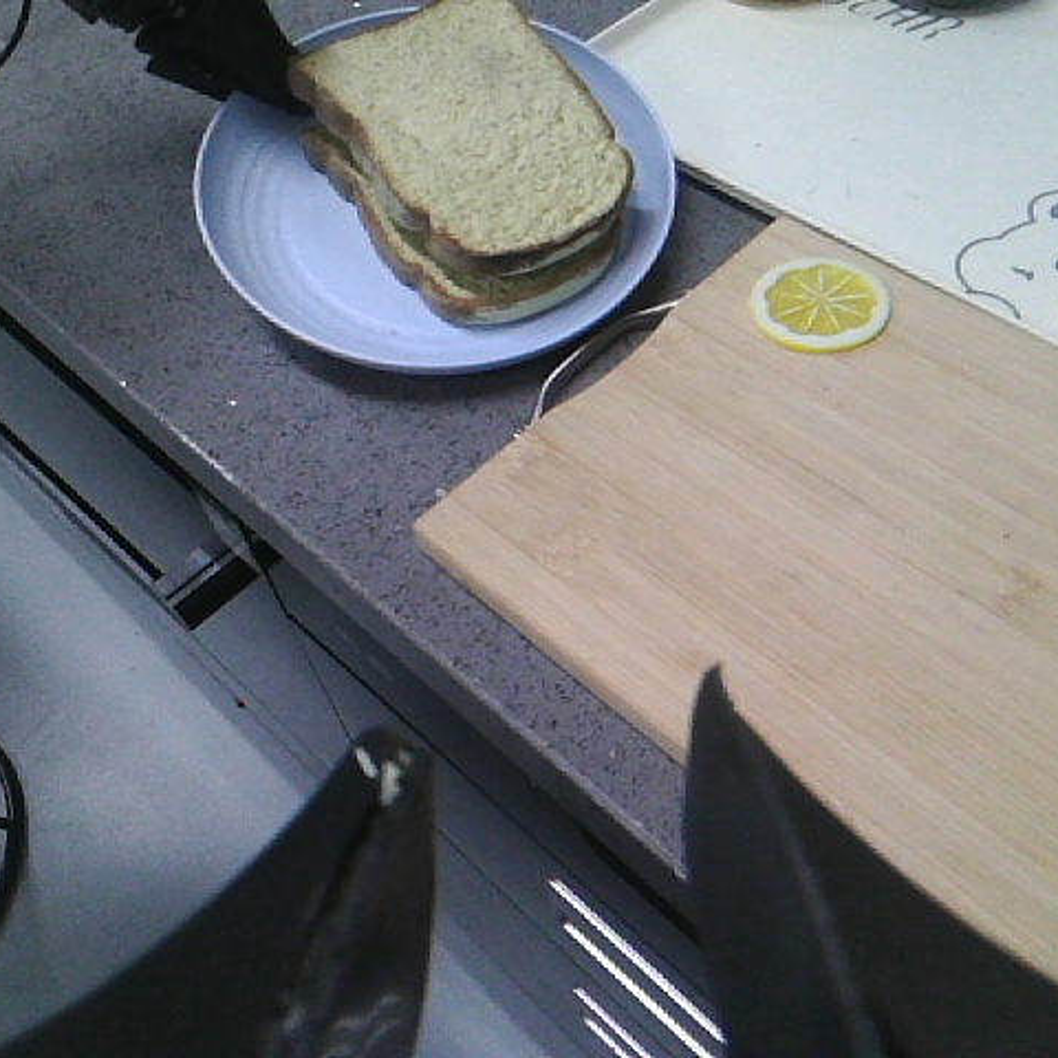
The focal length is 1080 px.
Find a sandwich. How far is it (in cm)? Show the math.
Pixel: (477, 155)
Edge pixels: (366, 228), (573, 73)
Size in pixels = √((573 - 366)² + (228 - 73)²) = 259 px
Real size ≈ 12.5 cm
Depth = focal length · real size / size in pixels = 1080 · 12.5 / 259 = 52.1 cm
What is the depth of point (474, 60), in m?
0.531
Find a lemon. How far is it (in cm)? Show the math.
Pixel: (814, 303)
Edge pixels: (750, 305), (889, 305)
Size in pixels = 889 - 750 = 139 px
Real size ≈ 5.8 cm
Depth = focal length · real size / size in pixels = 1080 · 5.8 / 139 = 45.1 cm
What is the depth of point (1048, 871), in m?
0.319
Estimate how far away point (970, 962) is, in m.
0.069
